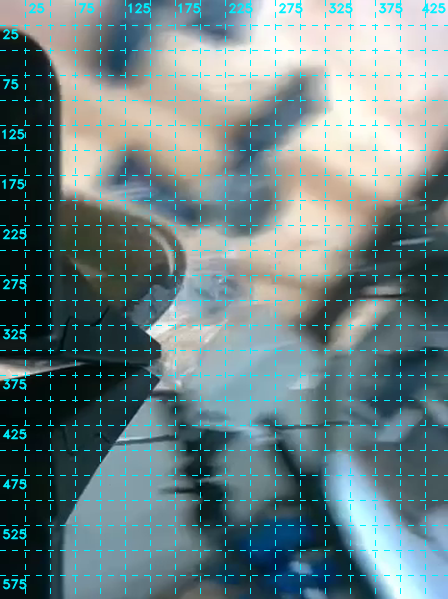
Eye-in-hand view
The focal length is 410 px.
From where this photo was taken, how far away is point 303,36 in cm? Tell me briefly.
It's roughly 35.8 cm from the lens.
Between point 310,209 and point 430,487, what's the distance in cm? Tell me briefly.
I get 218.4 cm.
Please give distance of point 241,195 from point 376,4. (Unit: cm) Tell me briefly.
That's roughly 19.9 cm.
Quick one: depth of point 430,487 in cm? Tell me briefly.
It's 209.3 cm away.
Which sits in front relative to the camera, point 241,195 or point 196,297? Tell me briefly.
That's point 241,195.
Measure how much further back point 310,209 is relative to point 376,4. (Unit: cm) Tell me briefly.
13.5 cm.
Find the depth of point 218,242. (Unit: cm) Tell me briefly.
I'd estimate 47.3 cm.
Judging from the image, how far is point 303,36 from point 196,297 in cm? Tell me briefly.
approx 29.3 cm
